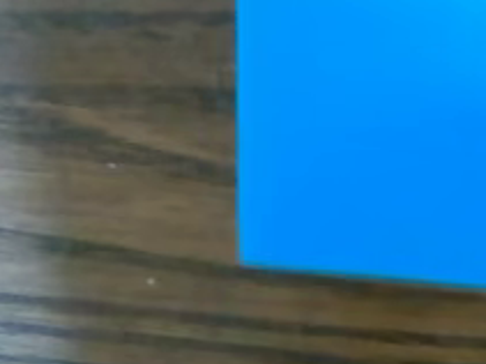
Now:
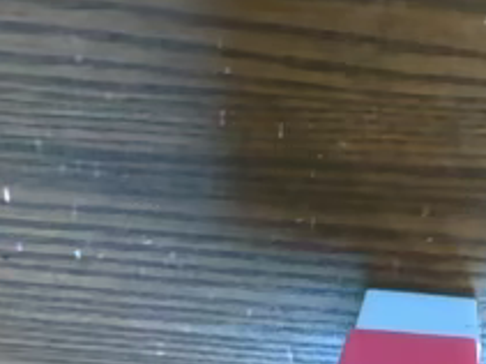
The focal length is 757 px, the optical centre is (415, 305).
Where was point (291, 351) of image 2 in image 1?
out of view
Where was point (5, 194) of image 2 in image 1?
out of view
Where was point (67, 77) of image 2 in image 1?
out of view
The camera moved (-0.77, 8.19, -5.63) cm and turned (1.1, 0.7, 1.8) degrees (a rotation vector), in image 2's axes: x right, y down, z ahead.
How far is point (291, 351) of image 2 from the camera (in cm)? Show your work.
Match in image 1: out of view, so can't triangulate
Depth ≈ 18.0 cm
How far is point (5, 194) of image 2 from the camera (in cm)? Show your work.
Match in image 1: out of view, so can't triangulate
Depth ≈ 17.0 cm
